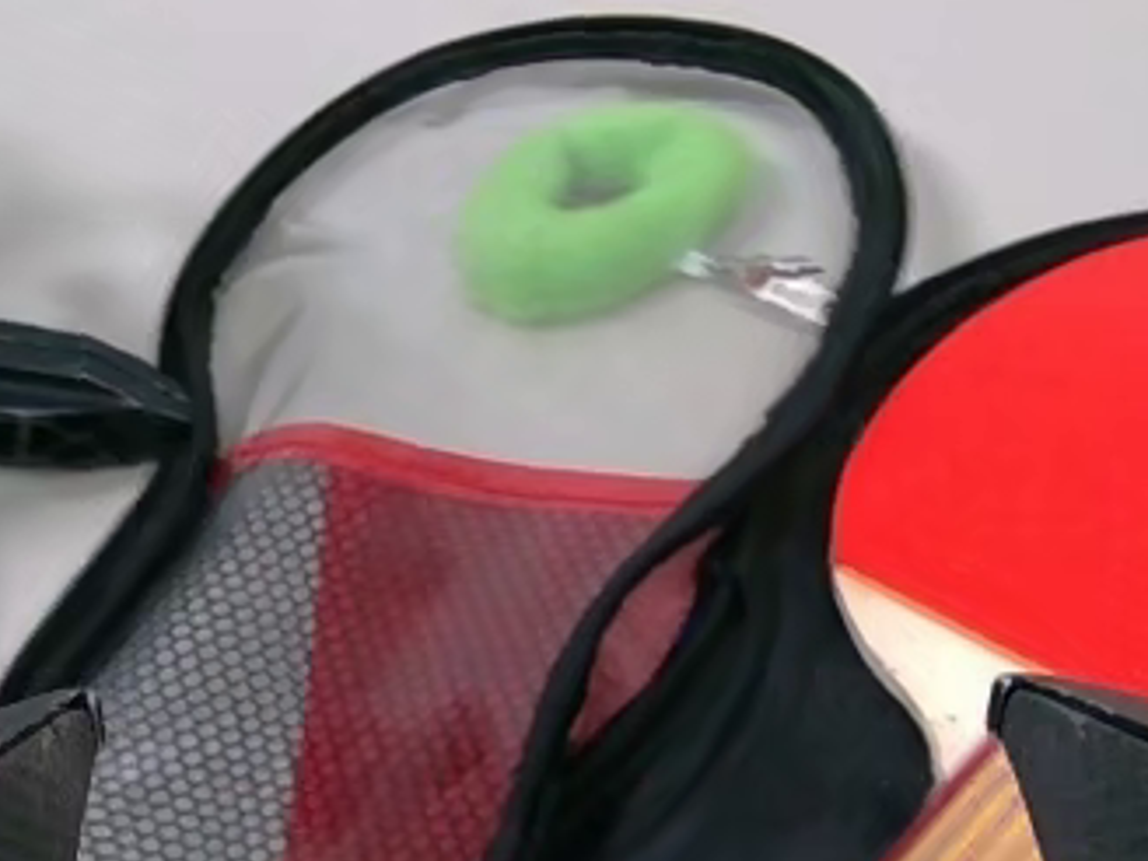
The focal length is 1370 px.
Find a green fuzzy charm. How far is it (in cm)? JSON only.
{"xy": [582, 218], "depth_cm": 33.0}
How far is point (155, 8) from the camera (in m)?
0.448
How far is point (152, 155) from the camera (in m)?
0.397
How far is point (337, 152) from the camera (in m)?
0.384
